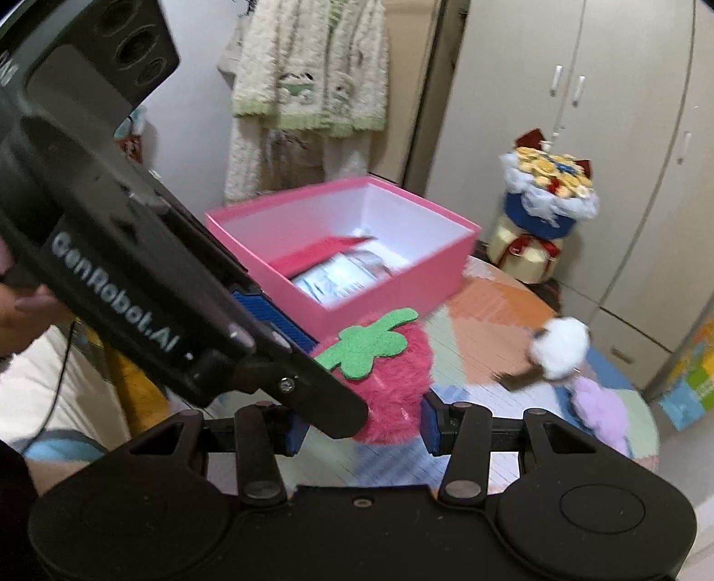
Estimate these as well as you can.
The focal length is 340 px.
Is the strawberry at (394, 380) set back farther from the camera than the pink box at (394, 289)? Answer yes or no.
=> no
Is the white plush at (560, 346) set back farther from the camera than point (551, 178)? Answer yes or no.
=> no
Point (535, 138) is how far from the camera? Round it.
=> 73 centimetres
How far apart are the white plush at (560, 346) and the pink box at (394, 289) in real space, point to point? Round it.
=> 22 centimetres
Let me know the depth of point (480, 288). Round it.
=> 53 centimetres
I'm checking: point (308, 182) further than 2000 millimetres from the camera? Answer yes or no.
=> no
